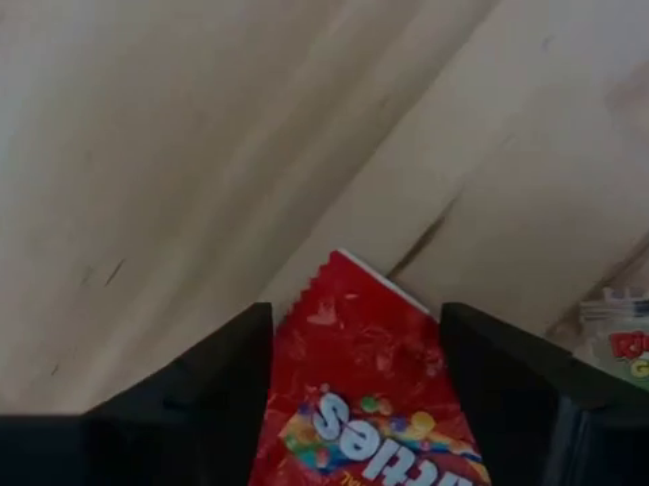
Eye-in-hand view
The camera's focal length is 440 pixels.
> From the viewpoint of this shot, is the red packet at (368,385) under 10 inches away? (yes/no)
Yes
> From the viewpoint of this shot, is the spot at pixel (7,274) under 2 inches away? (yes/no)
No
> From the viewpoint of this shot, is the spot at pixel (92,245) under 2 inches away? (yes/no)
No
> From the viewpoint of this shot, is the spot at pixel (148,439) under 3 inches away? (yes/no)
Yes
